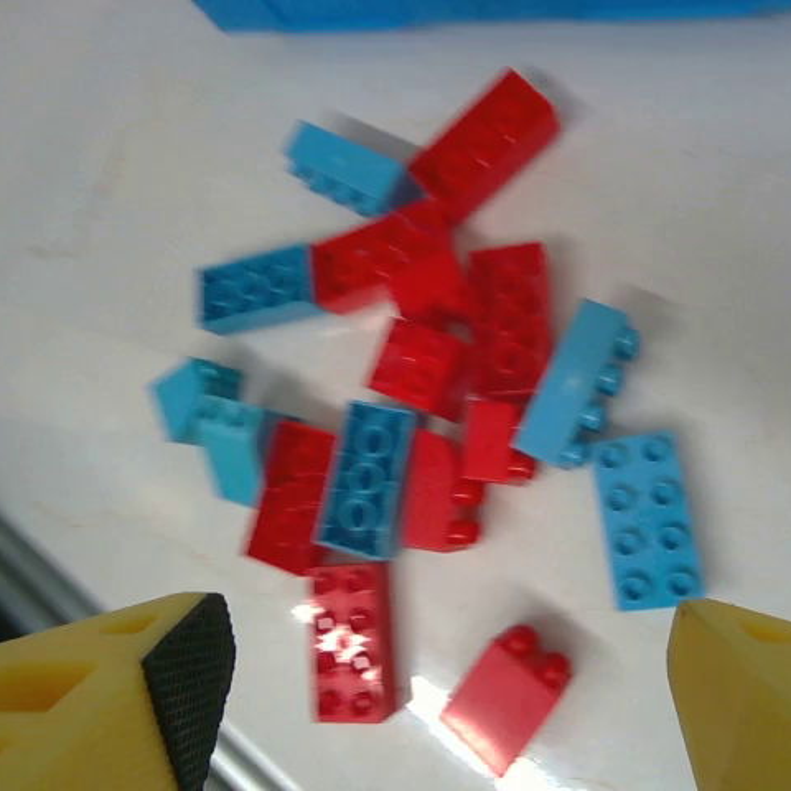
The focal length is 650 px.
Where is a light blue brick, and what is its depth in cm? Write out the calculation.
Position in the image: (264, 289)
Opposite edges: (248, 257), (262, 324)
Apparent size = √((262 - 248)² + (324 - 257)²) = 68 px
Real size ≈ 3.4 cm
Distance from the camera = focal length · real size / apparent size = 650 · 3.4 / 68 = 32.5 cm
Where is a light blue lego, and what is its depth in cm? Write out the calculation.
Position in the image: (582, 374)
Opposite edges: (544, 460), (616, 310)
Apparent size = √((616 - 544)² + (460 - 310)²) = 166 px
Real size ≈ 6.3 cm
Distance from the camera = focal length · real size / apparent size = 650 · 6.3 / 166 = 24.7 cm
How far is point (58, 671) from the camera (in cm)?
7.0
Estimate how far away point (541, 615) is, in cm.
26.4
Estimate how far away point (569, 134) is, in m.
0.296
